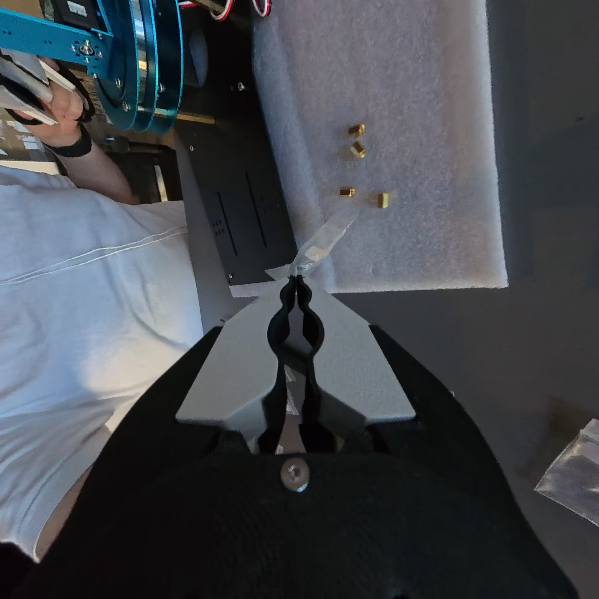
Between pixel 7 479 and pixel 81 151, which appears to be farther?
pixel 81 151

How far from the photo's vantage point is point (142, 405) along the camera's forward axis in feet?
0.222

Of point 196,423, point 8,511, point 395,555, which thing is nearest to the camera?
point 395,555

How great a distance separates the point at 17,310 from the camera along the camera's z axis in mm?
326

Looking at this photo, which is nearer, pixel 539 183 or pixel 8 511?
pixel 539 183

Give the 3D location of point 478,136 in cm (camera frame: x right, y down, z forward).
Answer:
(8.2, -7.5, 11.6)

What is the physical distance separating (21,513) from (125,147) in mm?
1847

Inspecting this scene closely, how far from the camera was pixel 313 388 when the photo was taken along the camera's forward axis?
0.073 m

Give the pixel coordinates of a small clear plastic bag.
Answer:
(319, 246)

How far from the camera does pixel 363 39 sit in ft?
0.442

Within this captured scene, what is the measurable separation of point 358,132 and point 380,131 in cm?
1.2

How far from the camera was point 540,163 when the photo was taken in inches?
4.22

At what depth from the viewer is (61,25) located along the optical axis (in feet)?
0.473

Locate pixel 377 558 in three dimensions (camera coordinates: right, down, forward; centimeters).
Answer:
(1.2, 4.1, 4.0)

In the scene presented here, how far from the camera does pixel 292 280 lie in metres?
0.130

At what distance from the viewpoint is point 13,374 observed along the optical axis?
1.047 feet

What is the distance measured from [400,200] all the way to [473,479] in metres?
0.138

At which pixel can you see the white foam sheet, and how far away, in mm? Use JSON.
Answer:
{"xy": [421, 81], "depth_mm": 123}

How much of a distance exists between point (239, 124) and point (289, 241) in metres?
0.104
